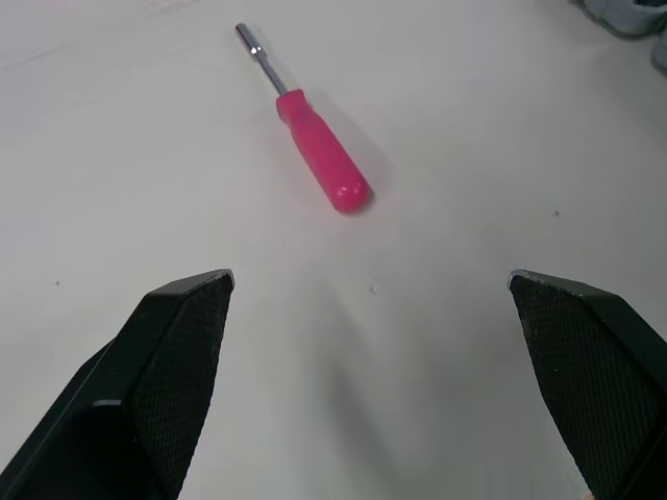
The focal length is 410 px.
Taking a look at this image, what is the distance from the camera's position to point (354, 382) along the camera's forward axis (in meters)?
0.168

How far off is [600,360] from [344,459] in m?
0.112

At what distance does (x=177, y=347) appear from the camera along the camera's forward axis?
6.8 centimetres

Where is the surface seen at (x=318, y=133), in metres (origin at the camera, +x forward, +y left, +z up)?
(0.213, 0.009, 0.060)

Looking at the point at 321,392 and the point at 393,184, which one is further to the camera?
the point at 393,184

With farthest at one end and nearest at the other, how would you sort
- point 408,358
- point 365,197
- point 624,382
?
point 365,197 > point 408,358 > point 624,382

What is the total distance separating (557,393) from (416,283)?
4.23 inches

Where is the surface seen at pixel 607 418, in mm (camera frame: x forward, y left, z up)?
(66, -44, -28)

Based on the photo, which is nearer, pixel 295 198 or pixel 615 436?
pixel 615 436

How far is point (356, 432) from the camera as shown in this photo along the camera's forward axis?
0.158 metres

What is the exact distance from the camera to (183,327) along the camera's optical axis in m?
0.071

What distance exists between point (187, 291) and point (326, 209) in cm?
13.9

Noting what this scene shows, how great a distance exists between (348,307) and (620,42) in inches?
9.20

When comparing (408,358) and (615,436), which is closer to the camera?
(615,436)

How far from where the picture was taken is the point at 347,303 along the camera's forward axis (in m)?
0.184

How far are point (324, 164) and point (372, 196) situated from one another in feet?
0.097

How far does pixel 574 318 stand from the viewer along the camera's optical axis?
0.247ft

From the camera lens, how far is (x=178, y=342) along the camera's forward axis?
68 mm

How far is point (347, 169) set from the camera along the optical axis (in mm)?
202

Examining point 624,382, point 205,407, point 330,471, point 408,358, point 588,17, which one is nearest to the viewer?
point 624,382

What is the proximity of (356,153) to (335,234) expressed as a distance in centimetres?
5.2

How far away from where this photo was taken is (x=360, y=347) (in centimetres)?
17.5

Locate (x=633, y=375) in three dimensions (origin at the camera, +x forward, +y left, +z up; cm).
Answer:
(6.1, -4.5, -1.9)
